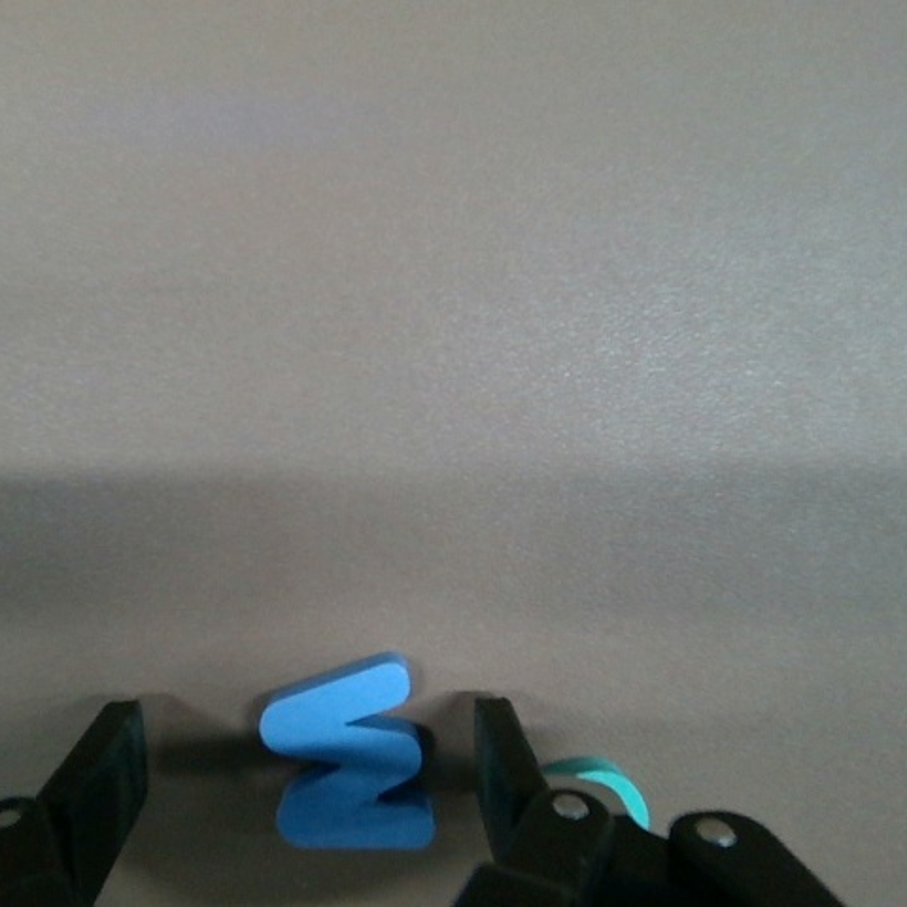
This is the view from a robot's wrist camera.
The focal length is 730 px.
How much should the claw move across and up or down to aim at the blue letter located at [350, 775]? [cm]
right: 0.9 centimeters, down: 0.4 centimeters
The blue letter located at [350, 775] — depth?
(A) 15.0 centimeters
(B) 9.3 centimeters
(A) 15.0 centimeters
